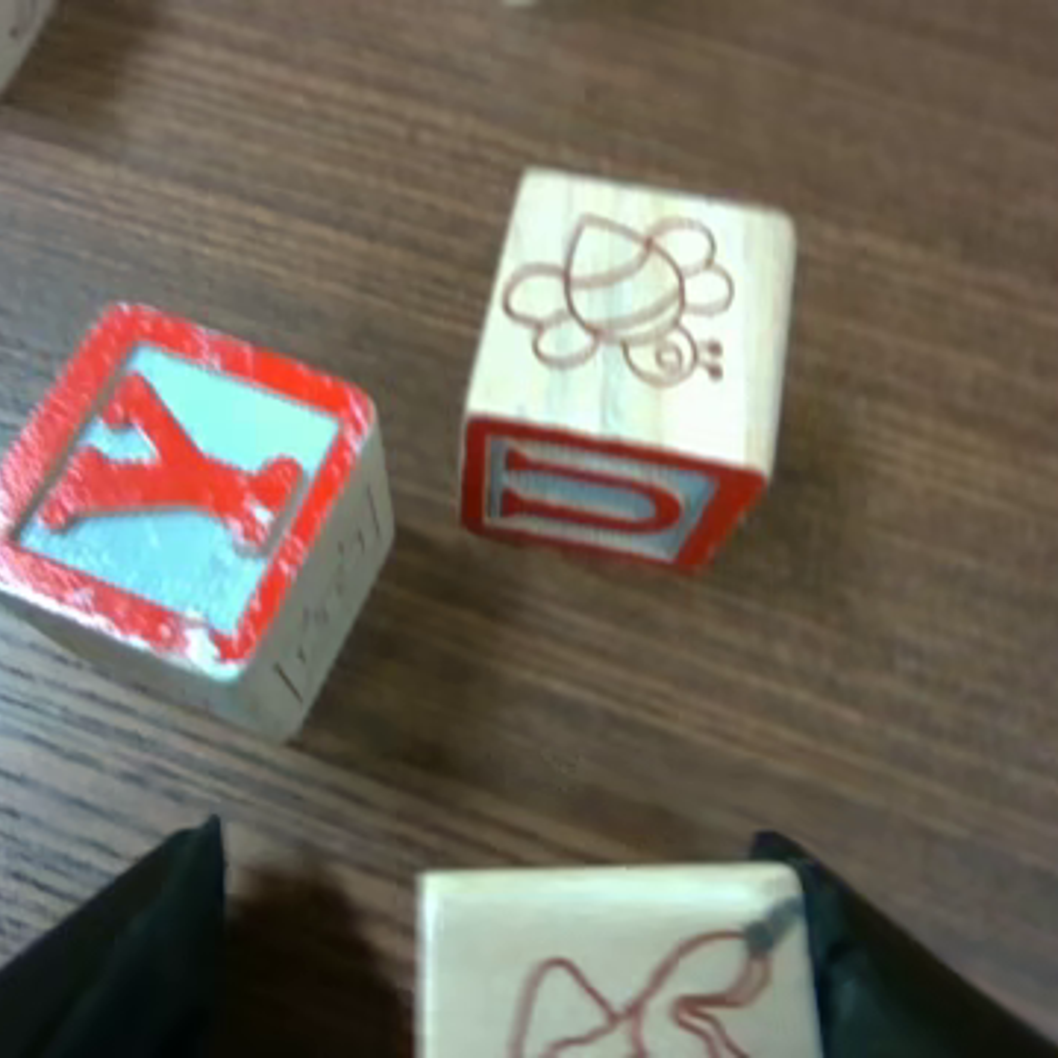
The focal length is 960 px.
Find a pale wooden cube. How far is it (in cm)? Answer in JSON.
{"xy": [598, 959], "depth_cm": 7.1}
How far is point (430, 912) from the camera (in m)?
0.07
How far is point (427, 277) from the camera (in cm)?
13.3
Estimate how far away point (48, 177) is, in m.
0.14
